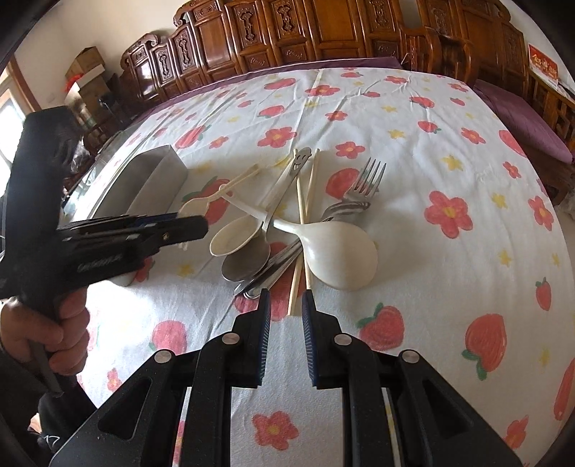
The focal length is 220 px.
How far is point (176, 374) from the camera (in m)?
0.063
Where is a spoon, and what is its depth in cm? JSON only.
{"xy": [340, 253], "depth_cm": 15.5}
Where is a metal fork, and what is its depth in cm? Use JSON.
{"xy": [362, 190], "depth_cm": 20.8}
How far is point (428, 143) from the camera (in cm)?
22.4
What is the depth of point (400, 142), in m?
0.235
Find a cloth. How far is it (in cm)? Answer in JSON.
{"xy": [472, 286], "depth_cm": 13.4}
